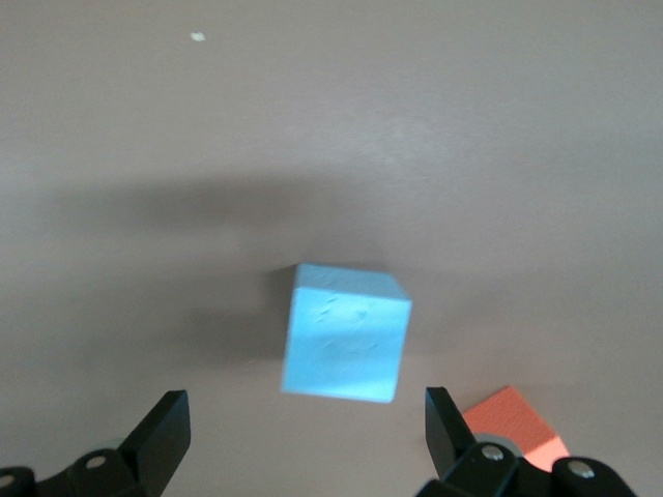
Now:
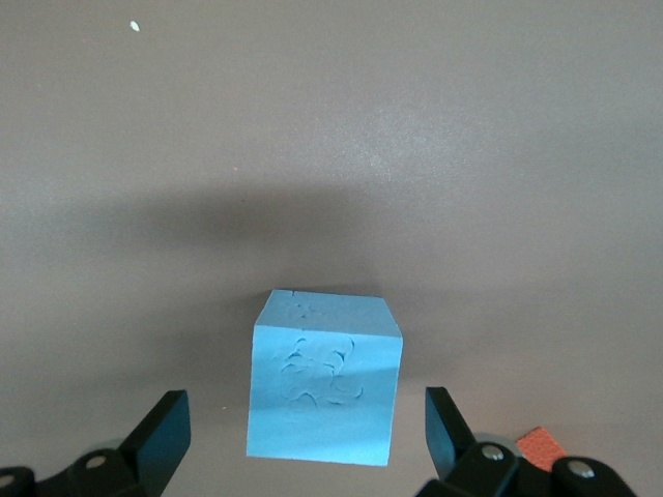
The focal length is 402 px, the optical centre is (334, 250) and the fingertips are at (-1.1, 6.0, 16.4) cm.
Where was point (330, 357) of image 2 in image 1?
[353, 316]
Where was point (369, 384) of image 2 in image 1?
[381, 338]
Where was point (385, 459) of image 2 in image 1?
[390, 396]
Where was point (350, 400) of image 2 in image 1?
[366, 349]
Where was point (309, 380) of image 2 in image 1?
[336, 332]
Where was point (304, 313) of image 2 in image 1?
[330, 281]
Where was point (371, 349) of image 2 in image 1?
[385, 310]
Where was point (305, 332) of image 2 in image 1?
[335, 295]
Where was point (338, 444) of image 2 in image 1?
[354, 384]
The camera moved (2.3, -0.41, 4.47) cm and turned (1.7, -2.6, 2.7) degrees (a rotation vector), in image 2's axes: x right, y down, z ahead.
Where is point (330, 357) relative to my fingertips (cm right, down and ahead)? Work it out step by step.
In image 1: (353, 316)
Lens distortion: small
Without the rotation = (353, 316) rotated by (-1.7, 2.6, -2.7) degrees = (375, 327)
Shift in x = 375 - 330 = 45 px
Pixels from centre = 375 - 334 = 41 px
Depth = (focal length · move right - pixels from centre · move ahead) / shift = (402 · 2.3 - 41 · 4.47) / 45 = (924.6 - 183.27) / 45 = 741.33 / 45 = 16.5 cm
Right of the camera = (x - centre x) · depth / focal length = (330 - 334) · 16.5 / 402 = -0.2 cm
Down from the camera = (y - centre y) · depth / focal length = (357 - 250) · 16.5 / 402 = 4.4 cm
From the fingertips = (right, down, depth) - fingertips = (-0.2, 4.4, 16.5) - (-1.1, 6.0, 16.4) = (0.9, -1.6, 0.1) cm
Between the fingers? maybe
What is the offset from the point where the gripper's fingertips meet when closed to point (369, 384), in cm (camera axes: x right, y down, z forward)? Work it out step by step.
In image 1: (381, 338)
Lens distortion: small
Without the rotation = (381, 338) rotated by (-1.7, 2.6, -2.7) degrees = (404, 348)
Shift in y = 348 - 384 = -36 px
Pixels from centre = 348 - 250 = 98 px
Depth = (focal length · move down - pixels from centre · move ahead) / shift = (402 · (-0.41) - 98 · 4.47) / (-36) = (-164.82 - 438.06) / (-36) = -602.88 / (-36) = 16.7 cm
Right of the camera = (x - centre x) · depth / focal length = (369 - 334) · 16.7 / 402 = 1.5 cm
Down from the camera = (y - centre y) · depth / focal length = (384 - 250) · 16.7 / 402 = 5.6 cm
From the fingertips = (right, down, depth) - fingertips = (1.5, 5.6, 16.7) - (-1.1, 6.0, 16.4) = (2.6, -0.4, 0.3) cm
Between the fingers? maybe
